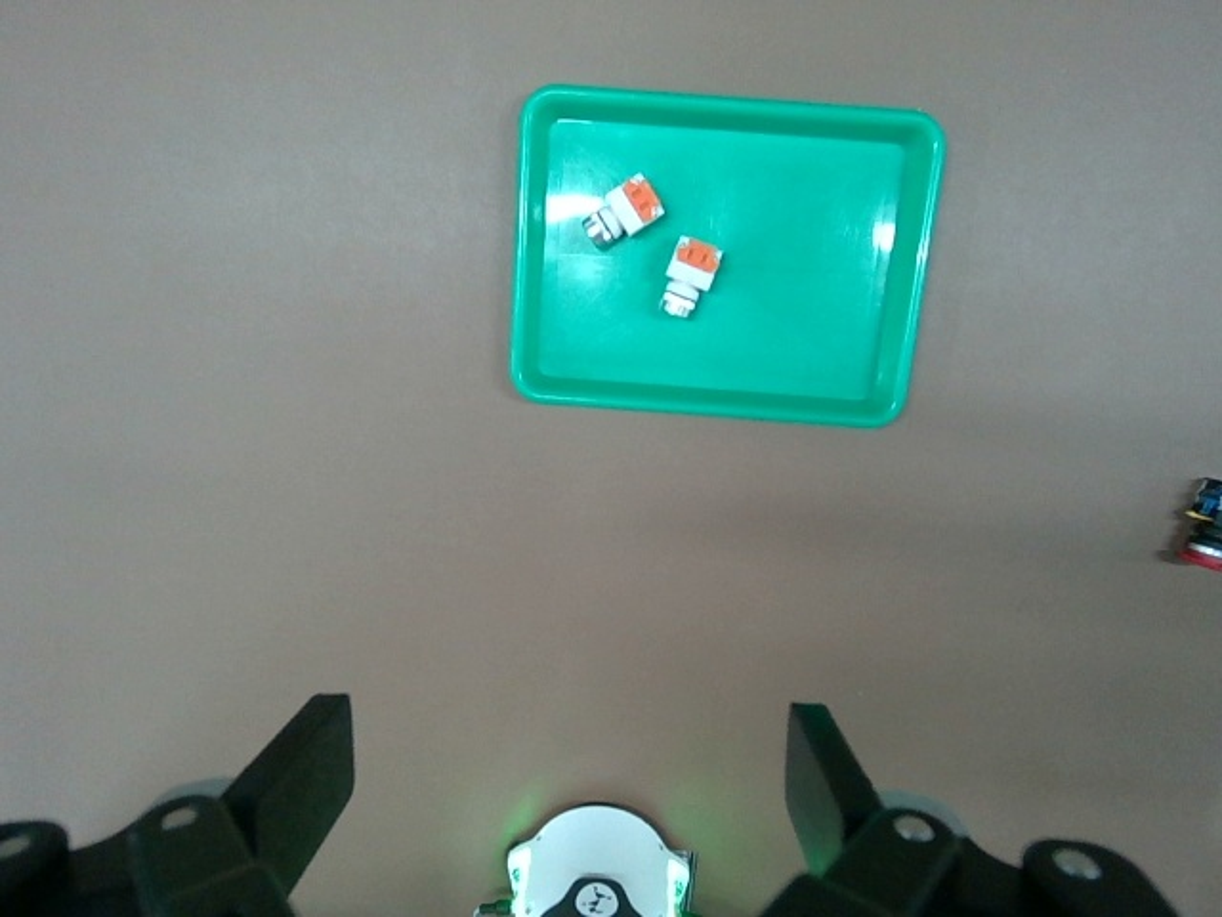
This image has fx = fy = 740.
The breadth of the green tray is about 336 mm.
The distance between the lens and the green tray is 615 mm.
